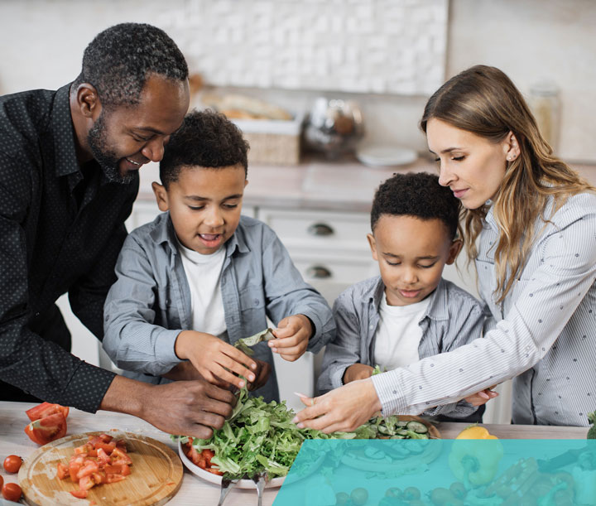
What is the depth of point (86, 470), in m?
1.251
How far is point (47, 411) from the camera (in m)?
1.423
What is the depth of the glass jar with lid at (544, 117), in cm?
321.9
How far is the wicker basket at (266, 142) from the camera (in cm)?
313.1
